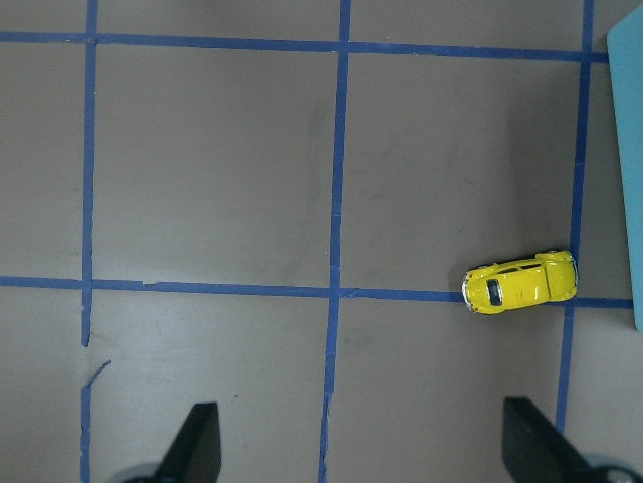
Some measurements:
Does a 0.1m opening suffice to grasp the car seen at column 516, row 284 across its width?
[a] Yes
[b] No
a
